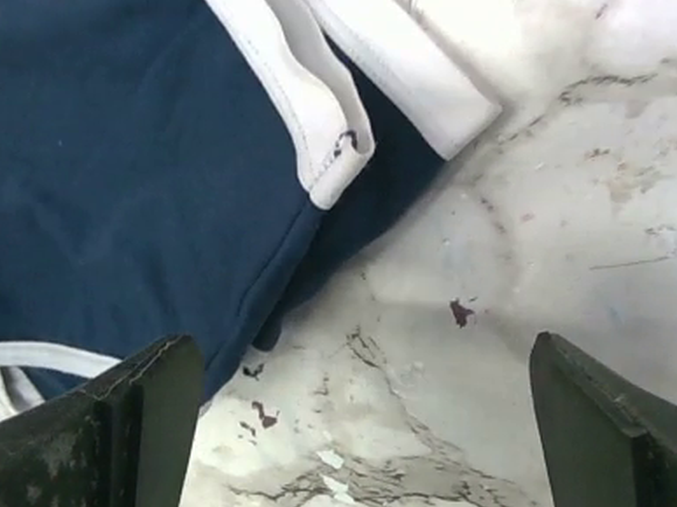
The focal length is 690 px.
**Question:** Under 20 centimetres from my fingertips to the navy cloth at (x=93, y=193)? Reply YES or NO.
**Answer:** YES

